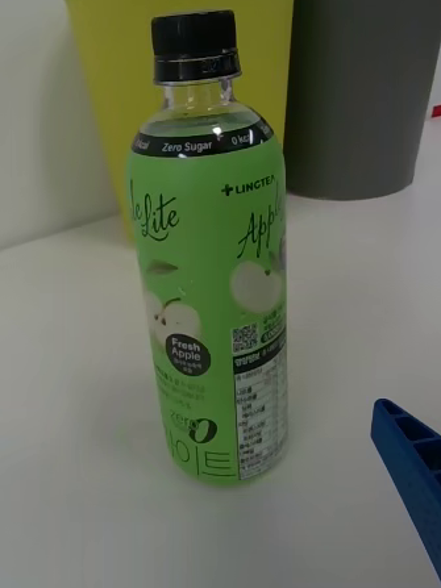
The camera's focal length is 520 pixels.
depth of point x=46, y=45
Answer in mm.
The depth is 477 millimeters.

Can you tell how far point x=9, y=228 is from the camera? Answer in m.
It's about 0.528 meters away.

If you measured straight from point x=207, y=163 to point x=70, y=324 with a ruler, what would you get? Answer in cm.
Straight line: 25.3 centimeters.

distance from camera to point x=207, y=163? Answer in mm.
About 177 millimeters.

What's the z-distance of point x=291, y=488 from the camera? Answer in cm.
Estimated at 25.5 centimeters.

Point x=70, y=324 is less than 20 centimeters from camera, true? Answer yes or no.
No

